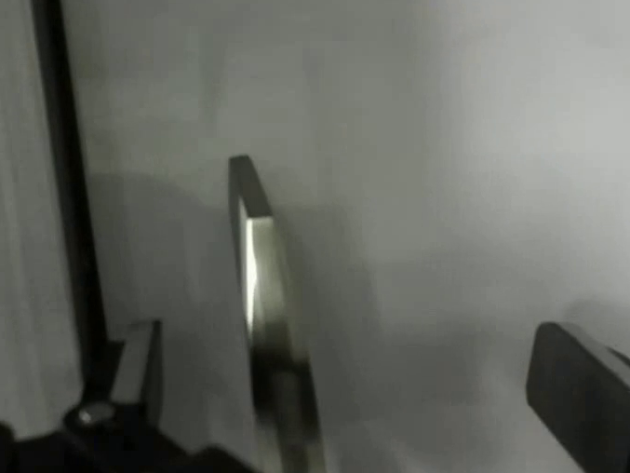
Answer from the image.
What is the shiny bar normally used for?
Pulling a door or drawer open
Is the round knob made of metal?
There's no round knob; the metal handle is a straight, flat-sided bar.
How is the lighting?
Dim and uneven
Need the closer of the slim metal bar handle at (270,296) and the point at (435,143) to the camera. Answer in a sentence.
Looking at the slim metal bar handle at (270,296) and the point at (435,143), the camera sits closer to the slim metal bar handle.
